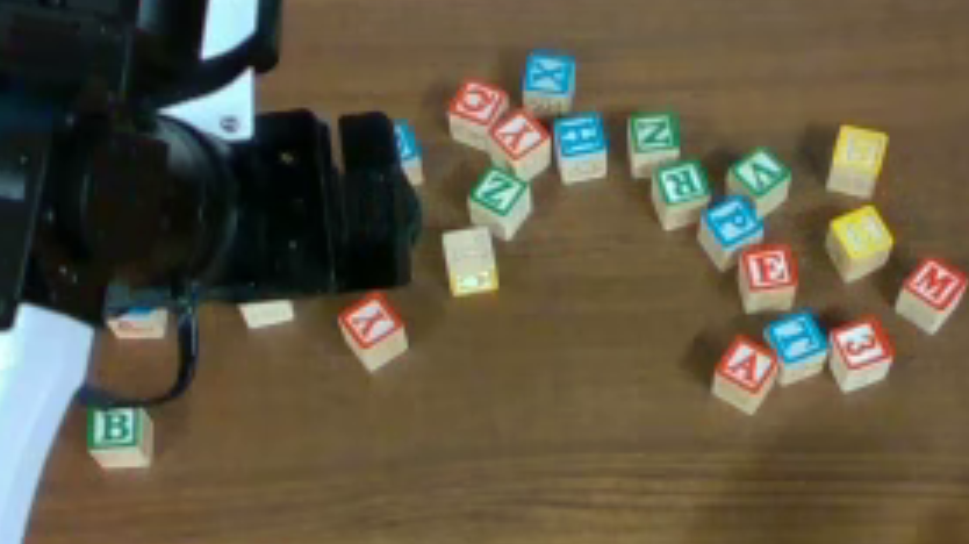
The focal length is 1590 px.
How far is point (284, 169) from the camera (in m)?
0.579
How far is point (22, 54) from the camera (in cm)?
46.2
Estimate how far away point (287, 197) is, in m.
0.579
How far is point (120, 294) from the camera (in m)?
0.593
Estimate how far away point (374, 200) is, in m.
0.594
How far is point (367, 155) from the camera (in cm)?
60.0
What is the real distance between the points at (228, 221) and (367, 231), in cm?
6.3
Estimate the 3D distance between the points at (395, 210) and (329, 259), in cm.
3.4
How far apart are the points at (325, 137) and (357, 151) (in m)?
0.022
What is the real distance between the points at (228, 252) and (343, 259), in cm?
4.7
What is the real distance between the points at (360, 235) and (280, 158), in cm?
4.1
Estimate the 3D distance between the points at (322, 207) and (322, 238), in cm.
1.1
